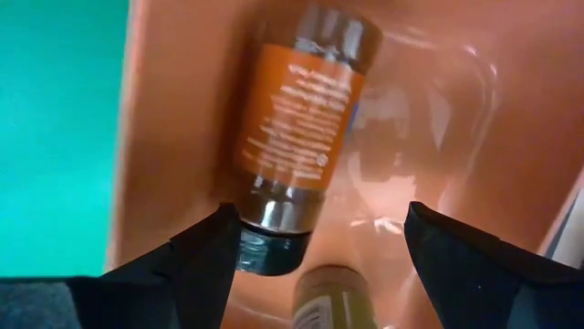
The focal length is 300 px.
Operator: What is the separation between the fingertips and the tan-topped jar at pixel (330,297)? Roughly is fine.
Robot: 0.06 m
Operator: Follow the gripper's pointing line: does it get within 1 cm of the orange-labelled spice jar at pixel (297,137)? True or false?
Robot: false
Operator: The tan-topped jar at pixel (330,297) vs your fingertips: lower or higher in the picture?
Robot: lower
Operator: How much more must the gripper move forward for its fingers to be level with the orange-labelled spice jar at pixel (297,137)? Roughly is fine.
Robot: 0.01 m
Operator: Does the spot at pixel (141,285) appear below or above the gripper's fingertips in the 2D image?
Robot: below
